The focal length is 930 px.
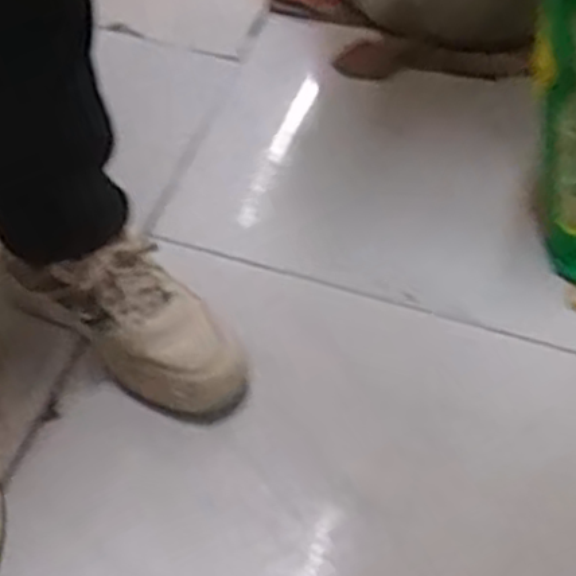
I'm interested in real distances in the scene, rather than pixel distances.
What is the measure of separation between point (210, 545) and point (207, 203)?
0.39 metres

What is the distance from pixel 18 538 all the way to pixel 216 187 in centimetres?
43.3

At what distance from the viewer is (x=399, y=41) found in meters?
1.08

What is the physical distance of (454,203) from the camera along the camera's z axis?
3.236 ft

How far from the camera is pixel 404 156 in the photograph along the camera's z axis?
1.03 metres

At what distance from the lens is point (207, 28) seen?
1131 millimetres

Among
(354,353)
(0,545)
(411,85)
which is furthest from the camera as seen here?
(411,85)

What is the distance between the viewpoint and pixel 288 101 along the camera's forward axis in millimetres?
1080

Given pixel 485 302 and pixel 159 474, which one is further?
pixel 485 302

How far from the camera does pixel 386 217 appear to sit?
100.0 centimetres

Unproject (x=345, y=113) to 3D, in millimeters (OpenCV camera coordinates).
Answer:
(66, -200, 1072)

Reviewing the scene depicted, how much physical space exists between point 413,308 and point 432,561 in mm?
258

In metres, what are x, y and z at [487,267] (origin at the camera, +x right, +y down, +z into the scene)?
(0.206, -0.021, 0.953)

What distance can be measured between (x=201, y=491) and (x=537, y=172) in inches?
18.40

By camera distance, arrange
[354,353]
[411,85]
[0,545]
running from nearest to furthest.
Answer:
[0,545]
[354,353]
[411,85]

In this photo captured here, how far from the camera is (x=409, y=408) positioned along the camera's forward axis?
880 millimetres

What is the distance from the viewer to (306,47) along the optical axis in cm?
111.5

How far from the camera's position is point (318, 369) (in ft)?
2.89

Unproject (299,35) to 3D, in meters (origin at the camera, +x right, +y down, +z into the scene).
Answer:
(0.014, -0.302, 1.119)

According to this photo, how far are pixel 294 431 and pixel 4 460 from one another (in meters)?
0.26

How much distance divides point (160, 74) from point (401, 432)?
1.692 feet

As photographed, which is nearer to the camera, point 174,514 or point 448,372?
point 174,514
